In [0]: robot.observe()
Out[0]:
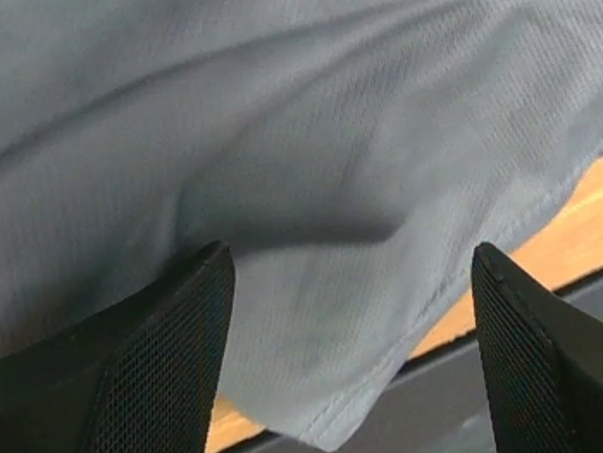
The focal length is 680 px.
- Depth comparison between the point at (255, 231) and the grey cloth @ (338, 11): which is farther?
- The point at (255, 231).
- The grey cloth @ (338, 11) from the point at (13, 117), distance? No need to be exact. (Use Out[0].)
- Approx. 0.07 metres.
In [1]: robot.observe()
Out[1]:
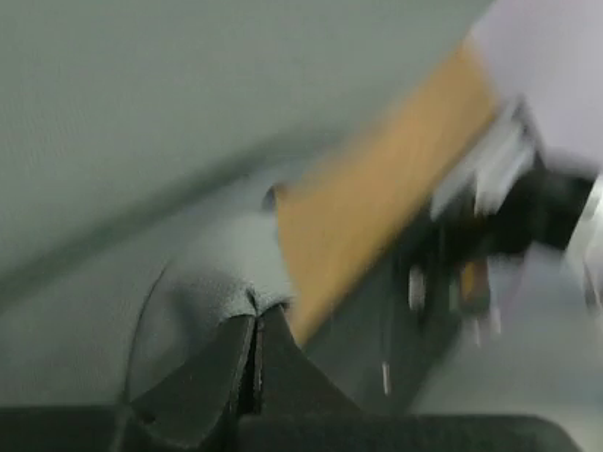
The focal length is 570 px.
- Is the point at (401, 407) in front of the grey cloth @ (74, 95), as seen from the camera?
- No.
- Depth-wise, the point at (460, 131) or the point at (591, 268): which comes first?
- The point at (591, 268).
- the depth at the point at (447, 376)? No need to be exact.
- Approx. 0.57 metres.
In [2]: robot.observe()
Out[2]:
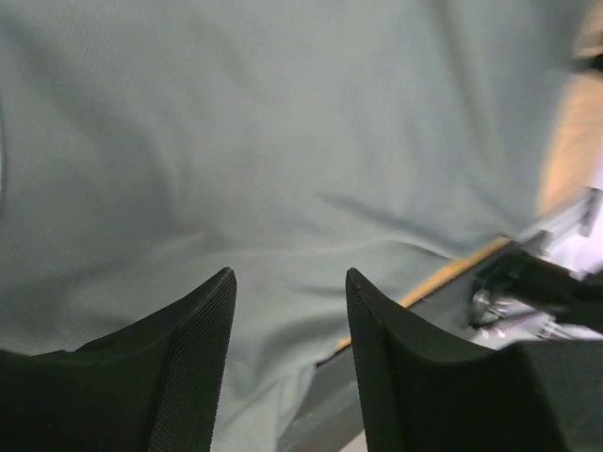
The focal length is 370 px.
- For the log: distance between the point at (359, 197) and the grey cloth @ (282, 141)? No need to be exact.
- Approx. 0.07 metres.
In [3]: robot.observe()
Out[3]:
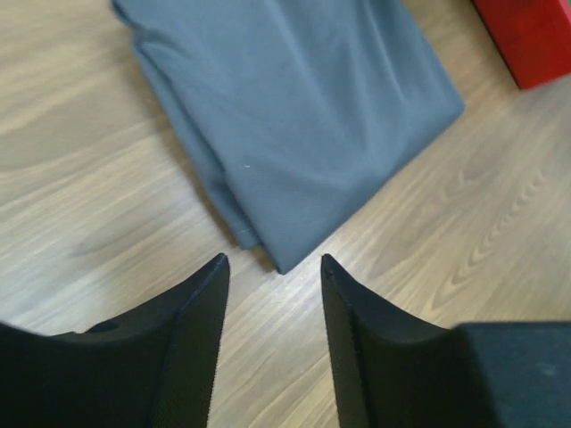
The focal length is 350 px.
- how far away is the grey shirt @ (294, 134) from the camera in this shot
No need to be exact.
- Approx. 0.25 metres.
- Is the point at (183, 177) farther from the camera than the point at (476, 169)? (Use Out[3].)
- No.
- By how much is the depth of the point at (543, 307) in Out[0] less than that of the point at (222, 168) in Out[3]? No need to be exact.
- 0.12 metres.
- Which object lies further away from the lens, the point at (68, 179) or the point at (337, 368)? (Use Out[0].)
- The point at (337, 368).
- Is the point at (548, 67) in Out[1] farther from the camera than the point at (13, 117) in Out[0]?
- Yes.
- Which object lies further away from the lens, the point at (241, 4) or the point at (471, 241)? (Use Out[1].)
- The point at (471, 241).
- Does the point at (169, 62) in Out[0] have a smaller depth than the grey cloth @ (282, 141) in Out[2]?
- Yes.
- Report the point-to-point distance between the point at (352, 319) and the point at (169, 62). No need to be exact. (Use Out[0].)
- Approx. 0.09 metres.
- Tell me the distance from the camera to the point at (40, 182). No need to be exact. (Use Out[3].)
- Approx. 0.21 metres.
